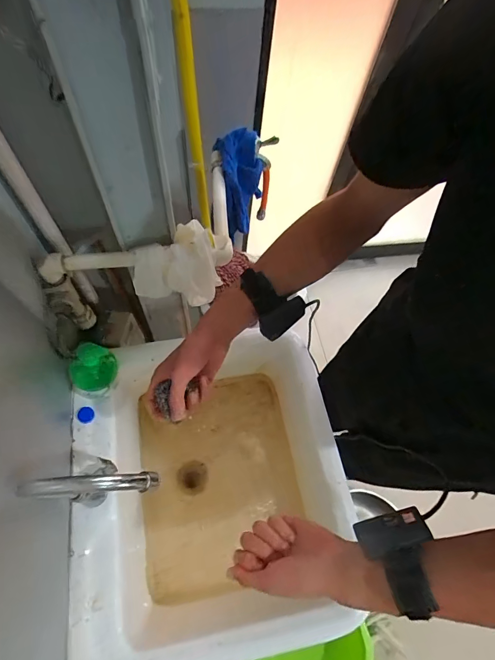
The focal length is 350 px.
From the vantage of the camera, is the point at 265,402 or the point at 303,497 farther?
the point at 265,402

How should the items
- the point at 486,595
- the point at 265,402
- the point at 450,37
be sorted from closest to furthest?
1. the point at 450,37
2. the point at 486,595
3. the point at 265,402

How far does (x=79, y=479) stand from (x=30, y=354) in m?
0.318

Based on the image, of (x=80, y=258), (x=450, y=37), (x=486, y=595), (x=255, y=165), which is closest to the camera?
(x=450, y=37)

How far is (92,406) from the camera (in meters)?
0.670

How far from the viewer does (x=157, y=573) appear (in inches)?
27.11

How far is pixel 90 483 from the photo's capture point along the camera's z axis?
1.183ft

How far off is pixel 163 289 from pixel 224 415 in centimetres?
38.7

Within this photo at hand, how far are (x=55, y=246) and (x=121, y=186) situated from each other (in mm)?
211

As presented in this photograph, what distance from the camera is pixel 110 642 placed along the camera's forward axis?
0.522m

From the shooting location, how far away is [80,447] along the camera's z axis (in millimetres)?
639

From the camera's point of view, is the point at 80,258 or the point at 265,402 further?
the point at 265,402

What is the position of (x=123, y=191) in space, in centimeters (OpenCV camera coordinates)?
(-18.6, -20.6, 51.4)

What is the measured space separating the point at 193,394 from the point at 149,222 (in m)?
0.308

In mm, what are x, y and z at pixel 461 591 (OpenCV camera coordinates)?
(202, 247, 336)

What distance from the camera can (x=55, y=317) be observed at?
2.025 feet

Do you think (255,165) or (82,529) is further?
(255,165)

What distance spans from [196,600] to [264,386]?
463mm

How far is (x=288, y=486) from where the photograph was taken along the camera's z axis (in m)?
0.804

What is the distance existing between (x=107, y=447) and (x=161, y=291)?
1.051 ft

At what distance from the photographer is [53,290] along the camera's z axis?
1.998 ft

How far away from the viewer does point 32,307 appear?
1.882 feet

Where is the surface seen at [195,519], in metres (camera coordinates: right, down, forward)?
(-0.114, 0.411, 0.747)
